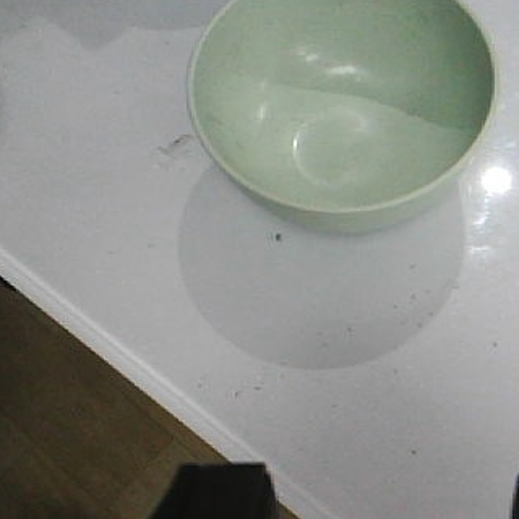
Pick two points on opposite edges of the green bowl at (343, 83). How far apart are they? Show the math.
Real size: about 12.5 cm
Opposite edges: (223, 9), (458, 166)
Size in the image = sqrt((458 - 223)^2 + (166 - 9)^2) = 283 px
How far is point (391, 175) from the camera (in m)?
0.39
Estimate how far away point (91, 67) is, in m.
0.42
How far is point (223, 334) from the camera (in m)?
0.36
